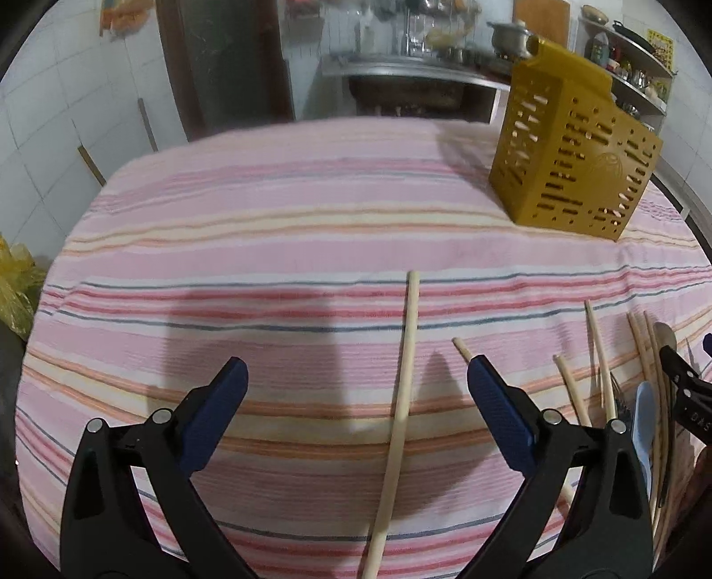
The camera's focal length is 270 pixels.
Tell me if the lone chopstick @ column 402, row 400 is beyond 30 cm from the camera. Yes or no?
No.
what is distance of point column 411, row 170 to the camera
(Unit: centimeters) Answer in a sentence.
Its depth is about 22.9 cm.
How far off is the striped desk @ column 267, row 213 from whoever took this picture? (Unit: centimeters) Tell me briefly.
Approximately 19.4 cm.
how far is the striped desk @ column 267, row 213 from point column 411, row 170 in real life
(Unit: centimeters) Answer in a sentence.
The distance is about 13.1 cm.
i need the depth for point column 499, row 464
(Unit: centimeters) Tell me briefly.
Depth: 9.5 cm.
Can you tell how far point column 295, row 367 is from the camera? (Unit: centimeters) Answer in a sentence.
I'd say 12.7 cm.
